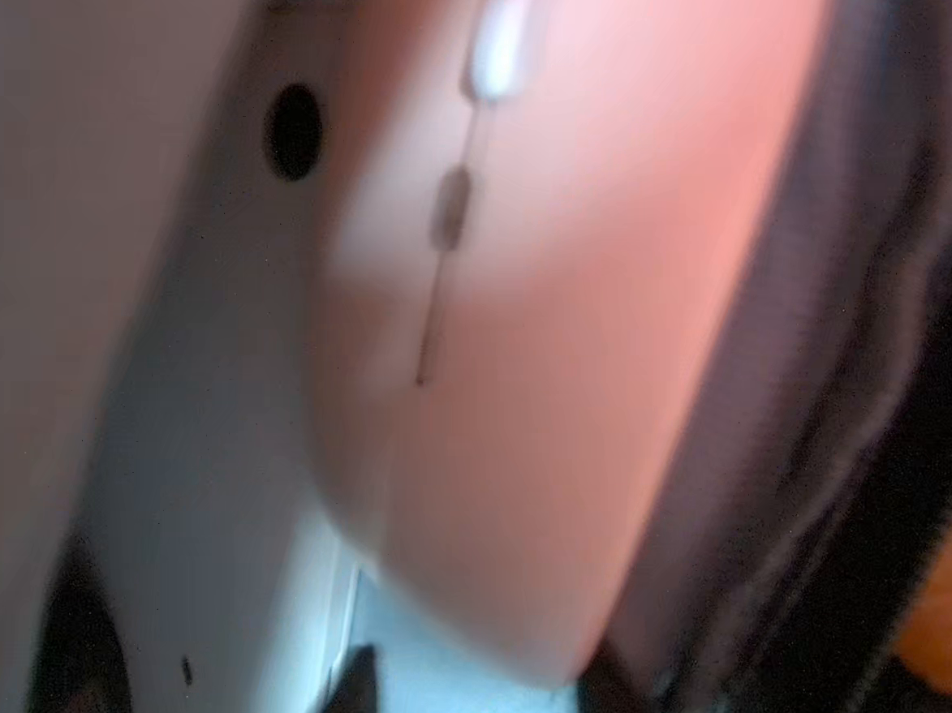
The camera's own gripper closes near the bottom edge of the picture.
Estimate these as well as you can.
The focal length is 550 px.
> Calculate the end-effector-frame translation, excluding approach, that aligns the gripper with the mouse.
Right 1.2 cm, up 9.2 cm.
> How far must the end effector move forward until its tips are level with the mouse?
1.4 cm.
